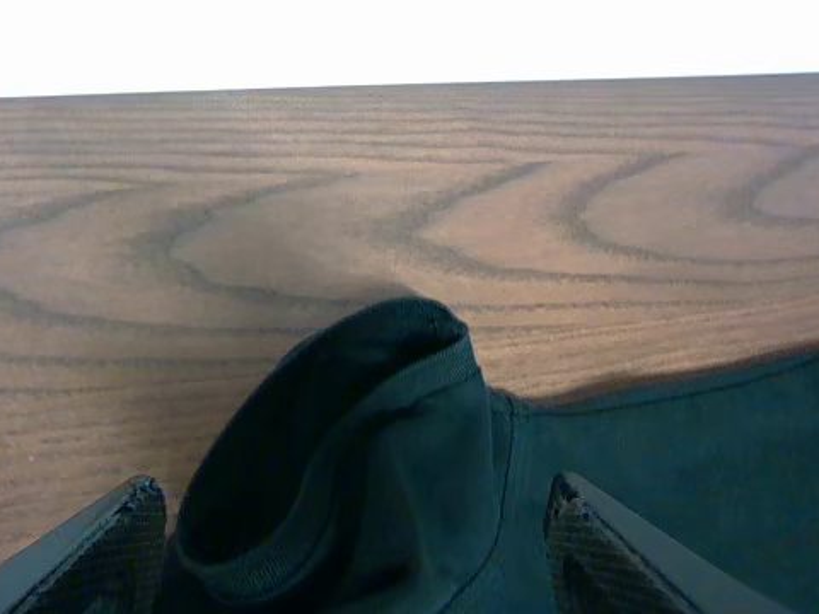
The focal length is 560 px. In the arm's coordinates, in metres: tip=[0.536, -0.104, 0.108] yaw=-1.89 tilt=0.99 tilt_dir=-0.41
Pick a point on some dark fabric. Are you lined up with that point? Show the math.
Dark fabric: at (365, 503)
Where the gripper would land if lowered straight down: (300, 558)
Gap right in the picture ≈ 0.021 m
Gap up in the picture ≈ 0.019 m
Picture right, in the arm's axes = (cos(yaw), sin(yaw)) = (cos(-1.89), sin(-1.89)) = (-0.314, -0.949)
Picture up, in the arm's axes = (-sin(yaw), cos(yaw)) = (0.949, -0.314)
Move = gap right * picture right + gap up * picture up = 0.021 * (-0.314, -0.949) + 0.019 * (0.949, -0.314) = (0.011, -0.026) m
Target = tip + move = (0.536, -0.104) + (0.011, -0.026) = (0.547, -0.130) m
Length of the move = sqrt(0.011^2 + (-0.026)^2) = 0.028 m
Lined up (within 0.02 m)? 0.028 >= 0.02, so no
